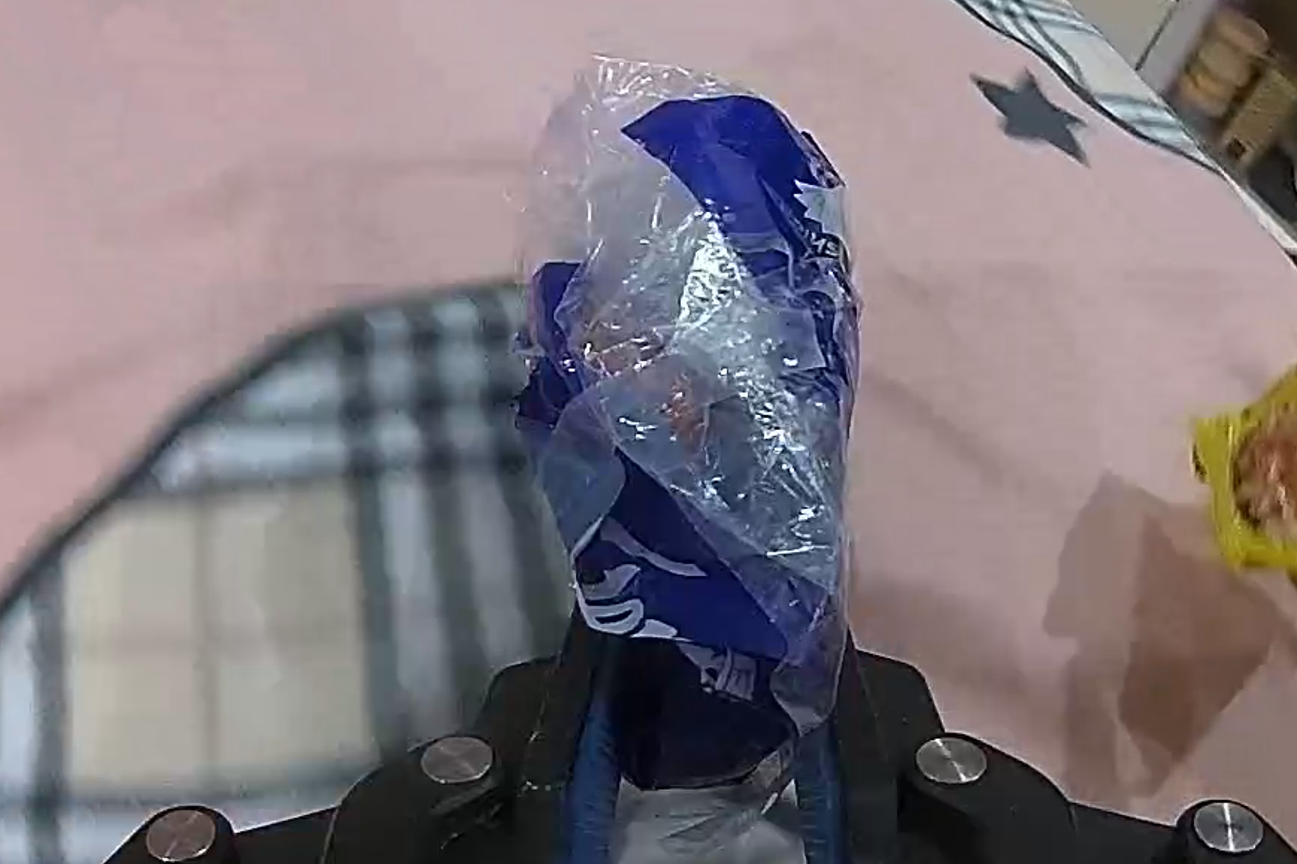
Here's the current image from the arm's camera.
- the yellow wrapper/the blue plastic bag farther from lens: the yellow wrapper
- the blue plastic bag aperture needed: 1.6 inches
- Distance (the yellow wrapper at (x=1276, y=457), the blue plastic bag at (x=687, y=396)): 5.0 inches
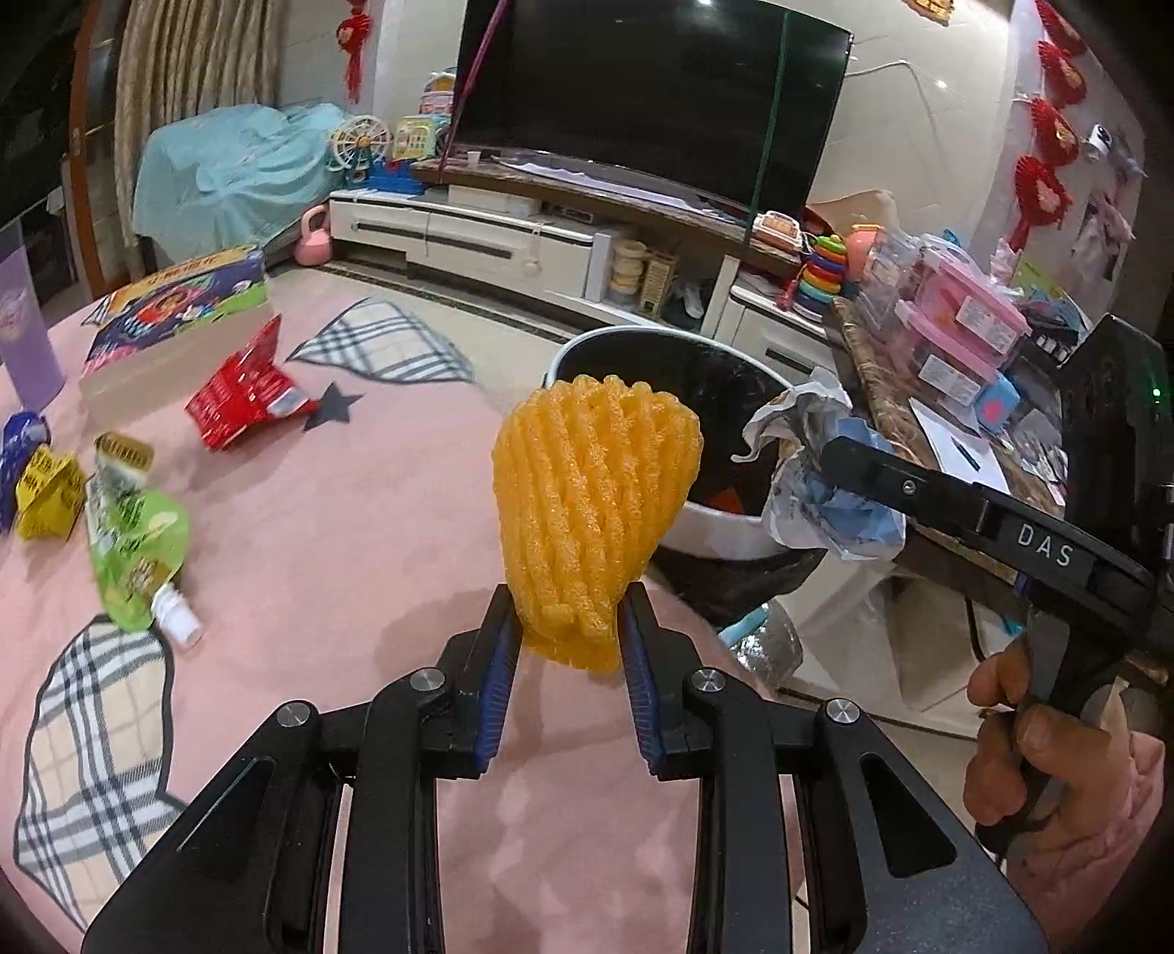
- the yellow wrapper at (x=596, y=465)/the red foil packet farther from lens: the red foil packet
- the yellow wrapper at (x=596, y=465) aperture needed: 1.8 inches
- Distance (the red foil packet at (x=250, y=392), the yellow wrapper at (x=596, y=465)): 8.5 inches
